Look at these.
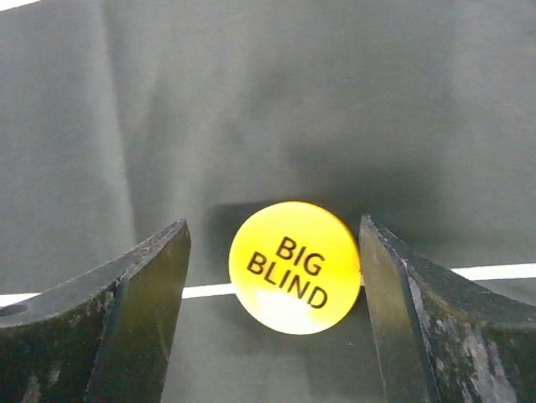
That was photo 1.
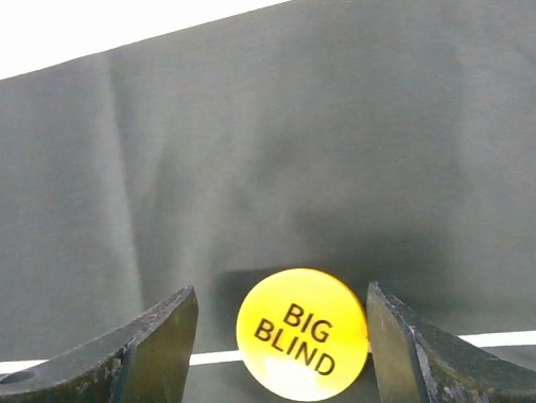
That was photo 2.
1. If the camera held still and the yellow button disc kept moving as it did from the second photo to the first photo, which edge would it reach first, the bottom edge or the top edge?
The top edge
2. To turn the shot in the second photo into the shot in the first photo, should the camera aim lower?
Yes
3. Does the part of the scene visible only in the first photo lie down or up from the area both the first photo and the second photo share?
Down
